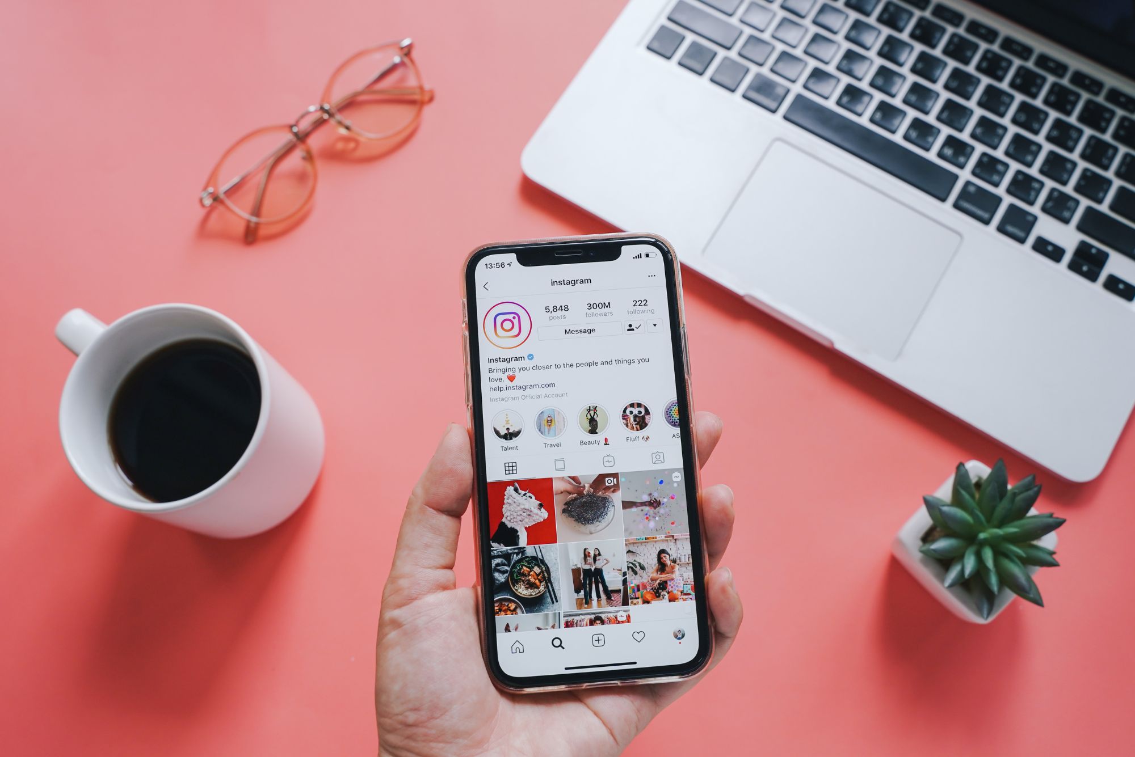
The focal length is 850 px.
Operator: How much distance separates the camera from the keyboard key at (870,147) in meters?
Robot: About 0.391m.
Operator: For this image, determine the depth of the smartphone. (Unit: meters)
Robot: That's 0.307m.
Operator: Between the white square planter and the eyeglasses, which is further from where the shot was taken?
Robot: It would be the eyeglasses.
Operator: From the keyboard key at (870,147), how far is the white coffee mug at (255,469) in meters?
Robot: approx 0.301m
